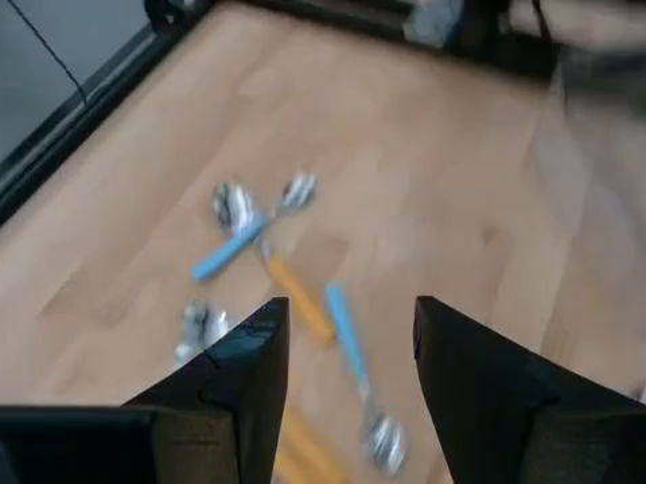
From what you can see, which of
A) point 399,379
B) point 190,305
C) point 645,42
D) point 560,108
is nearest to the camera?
point 399,379

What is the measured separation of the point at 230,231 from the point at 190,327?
10.1cm

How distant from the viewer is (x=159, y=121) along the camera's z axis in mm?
521

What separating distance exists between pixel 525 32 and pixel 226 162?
39.2 cm

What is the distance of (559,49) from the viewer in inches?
20.46

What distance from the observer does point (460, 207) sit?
443 millimetres

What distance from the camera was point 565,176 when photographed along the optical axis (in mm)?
456

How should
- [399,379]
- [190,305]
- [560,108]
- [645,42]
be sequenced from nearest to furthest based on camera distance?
[399,379], [190,305], [645,42], [560,108]

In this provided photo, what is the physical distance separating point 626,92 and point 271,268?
1.436 feet

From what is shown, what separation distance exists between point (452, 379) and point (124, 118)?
54.8 cm

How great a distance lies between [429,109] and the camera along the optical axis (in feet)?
1.672

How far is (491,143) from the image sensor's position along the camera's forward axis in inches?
18.93

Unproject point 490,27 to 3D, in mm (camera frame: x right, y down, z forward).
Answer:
(198, -255, 523)

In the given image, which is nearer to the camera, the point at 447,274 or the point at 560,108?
the point at 447,274

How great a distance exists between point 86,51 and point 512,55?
6.691ft

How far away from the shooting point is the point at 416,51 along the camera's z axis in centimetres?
55.8

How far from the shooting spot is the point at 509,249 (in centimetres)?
41.8

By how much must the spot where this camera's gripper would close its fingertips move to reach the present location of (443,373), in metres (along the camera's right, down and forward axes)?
(0.018, 0.006, -0.023)

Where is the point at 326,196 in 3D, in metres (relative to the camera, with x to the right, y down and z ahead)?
(0.003, -0.047, 0.457)

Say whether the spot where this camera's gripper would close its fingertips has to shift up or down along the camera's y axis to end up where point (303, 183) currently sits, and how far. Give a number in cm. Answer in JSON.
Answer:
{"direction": "up", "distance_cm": 8.0}

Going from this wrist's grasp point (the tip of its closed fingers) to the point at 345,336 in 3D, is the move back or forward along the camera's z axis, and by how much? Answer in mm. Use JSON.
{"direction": "forward", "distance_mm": 269}

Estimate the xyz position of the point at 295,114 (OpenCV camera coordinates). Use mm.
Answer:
(-33, -150, 515)

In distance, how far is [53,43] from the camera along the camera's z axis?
198.4 cm

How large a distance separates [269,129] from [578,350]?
0.379 m

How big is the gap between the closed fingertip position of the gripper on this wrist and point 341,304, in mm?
284

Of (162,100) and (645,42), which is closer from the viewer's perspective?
(645,42)
